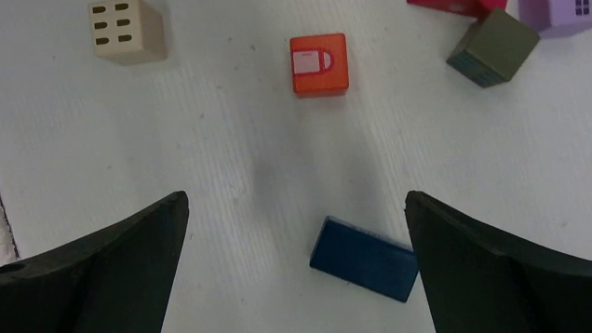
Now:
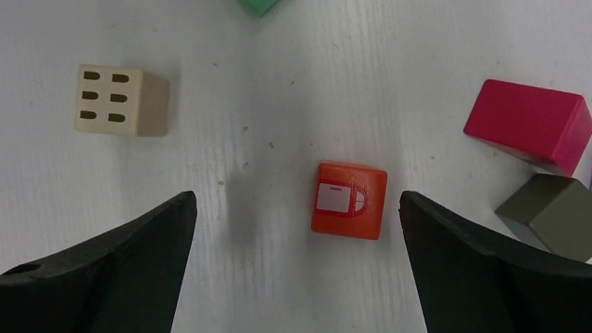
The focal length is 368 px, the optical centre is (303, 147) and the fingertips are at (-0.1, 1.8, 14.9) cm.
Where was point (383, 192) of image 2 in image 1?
[344, 49]
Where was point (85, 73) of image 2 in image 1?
[93, 9]
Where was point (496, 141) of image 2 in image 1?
out of view
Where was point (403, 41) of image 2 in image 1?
out of view
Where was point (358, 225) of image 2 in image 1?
[331, 79]
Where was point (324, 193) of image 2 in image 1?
[298, 59]
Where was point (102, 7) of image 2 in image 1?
out of view
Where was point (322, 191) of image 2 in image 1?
[296, 58]
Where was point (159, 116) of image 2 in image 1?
[159, 40]
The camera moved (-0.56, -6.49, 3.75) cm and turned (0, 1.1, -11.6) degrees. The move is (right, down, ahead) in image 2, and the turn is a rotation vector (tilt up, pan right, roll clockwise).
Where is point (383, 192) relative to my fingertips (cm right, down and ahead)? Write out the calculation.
In image 1: (344, 49)
Lens distortion: small
Corrected for the turn = (344, 49) rotated by (0, -1.1, 11.6) degrees = (356, 59)
Disparity in y = 59 - 192 = -133 px
Pixels from centre = 59 - 147 = -88 px
Depth = (focal length * move down - pixels from centre * move ahead) / disparity = (368 * (-6.49) - (-88) * 3.75) / (-133) = (-2388.32 - (-330)) / (-133) = -2058.32 / (-133) = 15.5 cm
Right of the camera = (x - centre x) * depth / focal length = (383 - 303) * 15.5 / 368 = 3.4 cm
Down from the camera = (y - centre y) * depth / focal length = (192 - 147) * 15.5 / 368 = 1.9 cm
From the fingertips = (right, down, depth) - fingertips = (3.4, 1.9, 15.5) - (-0.1, 1.8, 14.9) = (3.5, 0.1, 0.6) cm
Would closing now pinch that exact spot? maybe
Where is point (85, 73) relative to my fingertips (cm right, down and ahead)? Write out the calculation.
In image 1: (93, 9)
Lens distortion: small
Corrected for the turn = (93, 9) rotated by (0, -1.1, 11.6) degrees = (116, -33)
Disparity in y = -33 - 73 = -106 px
Pixels from centre = -33 - 147 = -180 px
Depth = (focal length * move down - pixels from centre * move ahead) / disparity = (368 * (-6.49) - (-180) * 3.75) / (-106) = (-2388.32 - (-675)) / (-106) = -1713.32 / (-106) = 16.2 cm
Right of the camera = (x - centre x) * depth / focal length = (85 - 303) * 16.2 / 368 = -9.6 cm
Down from the camera = (y - centre y) * depth / focal length = (73 - 147) * 16.2 / 368 = -3.3 cm
From the fingertips = (right, down, depth) - fingertips = (-9.6, -3.3, 16.2) - (-0.1, 1.8, 14.9) = (-9.5, -5.1, 1.3) cm
Would closing now pinch that exact spot? no
